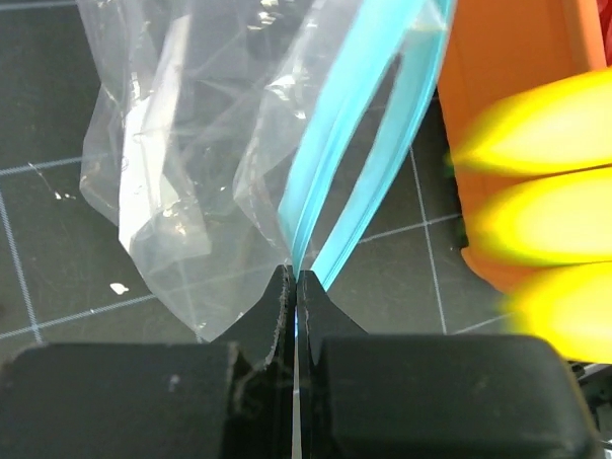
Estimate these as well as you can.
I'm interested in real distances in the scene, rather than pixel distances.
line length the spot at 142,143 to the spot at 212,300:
4.9 inches
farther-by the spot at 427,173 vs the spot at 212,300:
2.3 inches
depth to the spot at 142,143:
11.0 inches
